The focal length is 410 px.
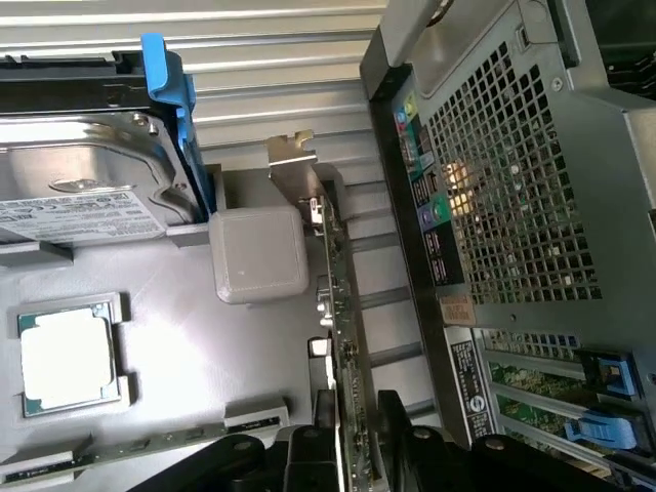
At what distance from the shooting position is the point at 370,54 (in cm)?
27.4

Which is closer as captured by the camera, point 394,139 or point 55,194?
point 55,194

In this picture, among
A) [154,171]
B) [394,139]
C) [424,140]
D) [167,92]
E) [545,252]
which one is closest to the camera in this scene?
[167,92]

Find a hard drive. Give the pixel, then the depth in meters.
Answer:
(83, 185), 0.142 meters

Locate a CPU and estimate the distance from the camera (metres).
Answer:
(68,361), 0.218 metres

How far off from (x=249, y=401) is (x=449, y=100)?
0.209 meters

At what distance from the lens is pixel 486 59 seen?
0.606 feet

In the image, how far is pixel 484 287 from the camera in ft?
0.717

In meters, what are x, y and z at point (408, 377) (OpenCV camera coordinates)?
(0.055, 0.086, 0.273)

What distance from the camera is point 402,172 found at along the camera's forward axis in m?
0.281

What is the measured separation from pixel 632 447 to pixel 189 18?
34.3 cm

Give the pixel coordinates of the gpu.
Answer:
(343, 296)

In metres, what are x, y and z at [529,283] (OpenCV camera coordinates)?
(0.092, 0.015, 0.182)

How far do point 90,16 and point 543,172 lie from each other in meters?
0.300

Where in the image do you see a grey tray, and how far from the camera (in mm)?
(173, 347), 241 mm

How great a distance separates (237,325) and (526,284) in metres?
0.165

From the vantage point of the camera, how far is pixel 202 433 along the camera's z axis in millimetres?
229

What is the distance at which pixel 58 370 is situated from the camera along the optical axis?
0.217 m

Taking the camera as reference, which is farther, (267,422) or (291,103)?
(291,103)

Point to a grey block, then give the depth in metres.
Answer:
(257, 255), 0.121 metres

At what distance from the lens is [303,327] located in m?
0.260

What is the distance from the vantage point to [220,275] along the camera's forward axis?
0.388 ft
